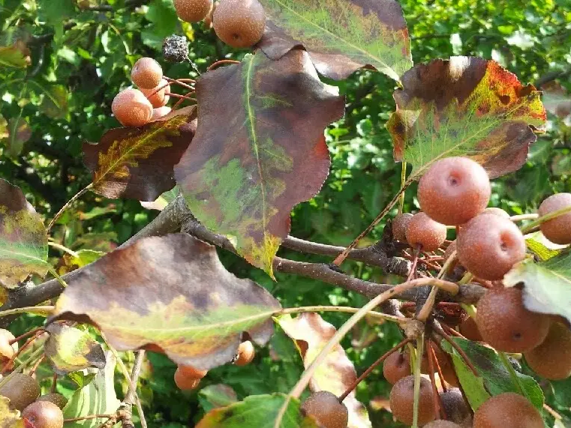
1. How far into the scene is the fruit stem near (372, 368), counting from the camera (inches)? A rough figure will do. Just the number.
11
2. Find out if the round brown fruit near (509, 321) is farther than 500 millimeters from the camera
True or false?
false
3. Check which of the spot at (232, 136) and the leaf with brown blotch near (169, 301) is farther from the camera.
spot at (232, 136)
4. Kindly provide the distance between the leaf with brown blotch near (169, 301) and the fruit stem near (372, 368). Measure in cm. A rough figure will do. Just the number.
8
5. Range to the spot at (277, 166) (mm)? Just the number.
260
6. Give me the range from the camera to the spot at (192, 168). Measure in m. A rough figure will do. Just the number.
0.26
